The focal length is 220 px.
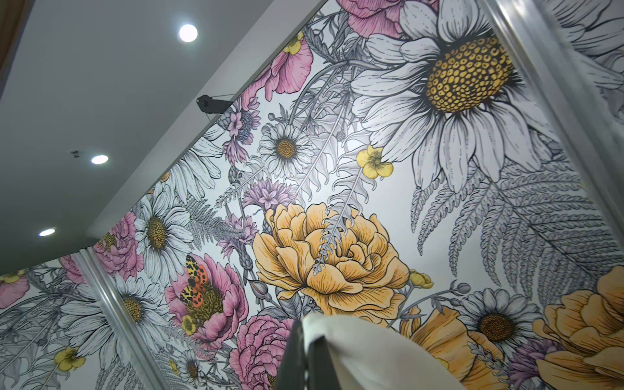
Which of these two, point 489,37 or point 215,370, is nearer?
point 489,37

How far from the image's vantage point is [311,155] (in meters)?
0.463

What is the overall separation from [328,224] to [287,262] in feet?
0.453

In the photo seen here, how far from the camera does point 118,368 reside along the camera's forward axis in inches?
27.87

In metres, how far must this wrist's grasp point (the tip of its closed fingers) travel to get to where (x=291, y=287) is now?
0.462

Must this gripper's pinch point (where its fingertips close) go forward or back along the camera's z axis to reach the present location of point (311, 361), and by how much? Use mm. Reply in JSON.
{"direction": "back", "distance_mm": 27}

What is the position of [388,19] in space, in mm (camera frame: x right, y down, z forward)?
(142, -299, 373)

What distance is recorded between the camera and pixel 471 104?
1.162 feet

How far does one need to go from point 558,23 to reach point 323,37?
0.328 metres

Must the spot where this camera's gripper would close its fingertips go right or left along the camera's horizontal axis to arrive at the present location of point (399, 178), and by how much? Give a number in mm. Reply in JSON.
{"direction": "right", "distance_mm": 178}

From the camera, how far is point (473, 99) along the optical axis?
35.2cm

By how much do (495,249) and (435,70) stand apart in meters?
0.302

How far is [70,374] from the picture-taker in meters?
0.624

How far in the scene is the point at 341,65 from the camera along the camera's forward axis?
1.354 ft

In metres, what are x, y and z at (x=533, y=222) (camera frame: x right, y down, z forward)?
(0.368, 0.023, 0.353)

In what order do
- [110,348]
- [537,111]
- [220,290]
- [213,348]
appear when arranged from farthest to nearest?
1. [110,348]
2. [213,348]
3. [220,290]
4. [537,111]

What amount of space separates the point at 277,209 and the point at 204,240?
24.7cm

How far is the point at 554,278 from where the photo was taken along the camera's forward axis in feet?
1.167

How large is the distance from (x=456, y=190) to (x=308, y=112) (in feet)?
1.016

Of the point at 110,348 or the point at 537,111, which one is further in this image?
the point at 110,348

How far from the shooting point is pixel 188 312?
2.213 ft

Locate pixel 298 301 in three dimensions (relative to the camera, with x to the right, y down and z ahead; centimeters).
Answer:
(-1.9, 21.5, 53.4)

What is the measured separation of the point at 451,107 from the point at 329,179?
23.8cm

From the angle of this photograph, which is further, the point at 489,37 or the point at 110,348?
the point at 110,348

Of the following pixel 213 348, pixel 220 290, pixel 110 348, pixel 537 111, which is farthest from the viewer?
pixel 110 348

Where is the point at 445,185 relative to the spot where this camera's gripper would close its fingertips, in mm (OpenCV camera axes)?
(249, -85, 292)

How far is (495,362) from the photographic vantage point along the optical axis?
0.405 meters
